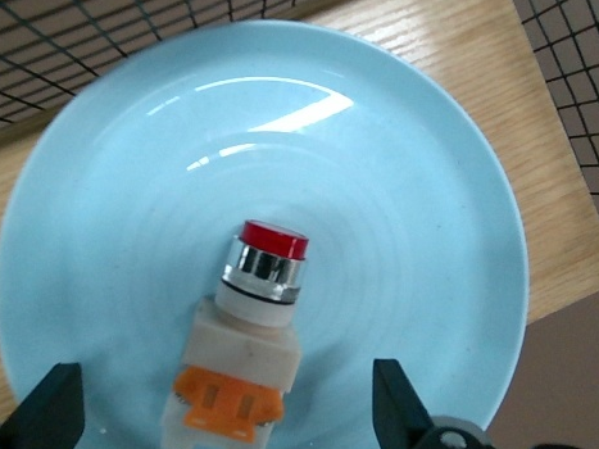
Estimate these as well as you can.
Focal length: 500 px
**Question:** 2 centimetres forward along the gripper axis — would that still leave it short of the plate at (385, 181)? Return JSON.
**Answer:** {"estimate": true}

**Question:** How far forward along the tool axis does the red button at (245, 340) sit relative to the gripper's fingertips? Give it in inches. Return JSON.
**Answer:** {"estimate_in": 0.3}

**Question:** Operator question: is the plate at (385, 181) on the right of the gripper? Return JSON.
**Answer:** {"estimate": true}

